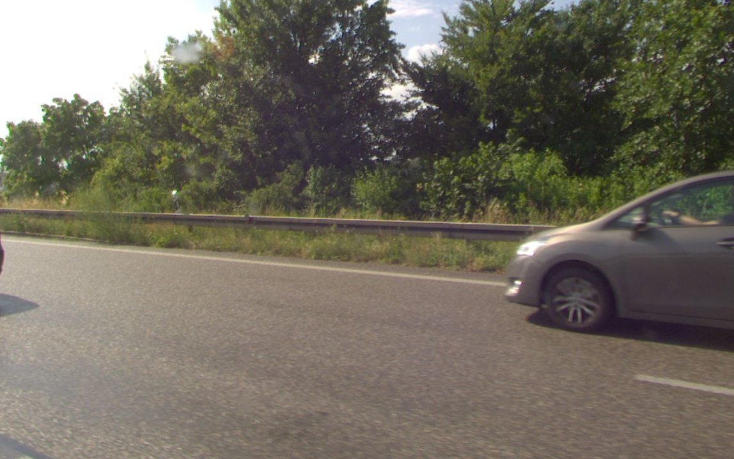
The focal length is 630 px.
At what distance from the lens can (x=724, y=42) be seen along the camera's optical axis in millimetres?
13055

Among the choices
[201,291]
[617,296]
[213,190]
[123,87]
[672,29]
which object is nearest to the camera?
[617,296]

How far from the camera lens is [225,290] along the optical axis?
8.96 meters

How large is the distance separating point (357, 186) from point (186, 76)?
8179 mm

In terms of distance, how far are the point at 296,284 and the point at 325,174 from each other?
844 centimetres

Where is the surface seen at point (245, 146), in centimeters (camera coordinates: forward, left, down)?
(1952, 386, -254)

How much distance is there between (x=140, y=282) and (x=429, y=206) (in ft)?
25.4

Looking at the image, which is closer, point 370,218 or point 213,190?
point 370,218

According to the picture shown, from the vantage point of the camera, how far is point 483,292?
29.3 feet

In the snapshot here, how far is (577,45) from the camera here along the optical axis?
18.5 meters

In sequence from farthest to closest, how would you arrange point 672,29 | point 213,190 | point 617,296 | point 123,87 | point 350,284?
point 123,87
point 213,190
point 672,29
point 350,284
point 617,296

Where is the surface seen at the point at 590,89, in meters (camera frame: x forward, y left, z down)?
(19.80, -6.99, -4.23)

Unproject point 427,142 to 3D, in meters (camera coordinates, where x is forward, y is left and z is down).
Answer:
(18.38, -1.74, -2.45)

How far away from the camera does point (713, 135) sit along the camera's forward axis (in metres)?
13.5

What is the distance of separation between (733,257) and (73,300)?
7.35m

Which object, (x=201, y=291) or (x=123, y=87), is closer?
(x=201, y=291)

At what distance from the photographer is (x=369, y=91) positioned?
62.1 feet

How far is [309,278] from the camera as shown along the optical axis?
10036 millimetres

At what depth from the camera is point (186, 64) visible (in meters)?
21.8

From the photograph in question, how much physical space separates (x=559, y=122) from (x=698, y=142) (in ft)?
15.3

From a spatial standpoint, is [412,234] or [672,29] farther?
[672,29]

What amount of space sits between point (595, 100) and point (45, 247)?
1667 cm

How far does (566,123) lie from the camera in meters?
16.8
